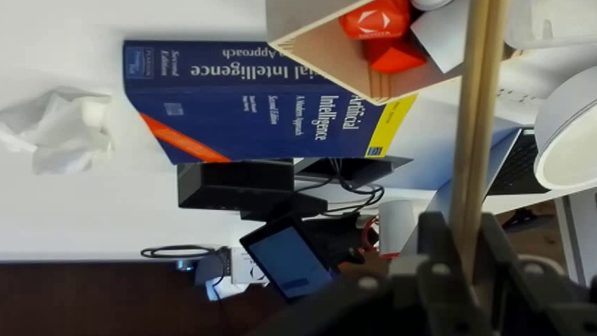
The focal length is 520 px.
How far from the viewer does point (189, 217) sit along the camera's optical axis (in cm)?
104.4

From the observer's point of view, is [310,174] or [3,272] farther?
[3,272]

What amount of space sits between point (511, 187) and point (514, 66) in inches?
20.22

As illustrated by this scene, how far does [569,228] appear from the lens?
3.481 meters

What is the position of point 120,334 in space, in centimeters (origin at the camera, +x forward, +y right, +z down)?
(146.4, -48.0, 45.5)

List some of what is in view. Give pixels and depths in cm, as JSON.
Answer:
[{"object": "chopsticks", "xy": [481, 75], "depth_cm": 13.5}]

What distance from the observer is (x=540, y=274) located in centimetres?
11.8

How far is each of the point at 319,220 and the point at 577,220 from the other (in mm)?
3003

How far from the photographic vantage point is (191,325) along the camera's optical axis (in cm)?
156.1

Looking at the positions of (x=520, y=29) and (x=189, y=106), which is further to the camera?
(x=189, y=106)

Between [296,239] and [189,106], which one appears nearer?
[189,106]

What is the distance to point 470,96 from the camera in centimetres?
13.9

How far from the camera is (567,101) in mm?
456

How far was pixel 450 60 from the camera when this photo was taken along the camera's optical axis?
1.040 feet

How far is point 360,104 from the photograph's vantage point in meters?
0.462

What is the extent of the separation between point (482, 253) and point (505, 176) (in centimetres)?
77.9

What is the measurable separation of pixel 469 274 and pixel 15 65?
433 millimetres

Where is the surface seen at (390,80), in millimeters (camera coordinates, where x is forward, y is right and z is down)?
(414, 74, -70)
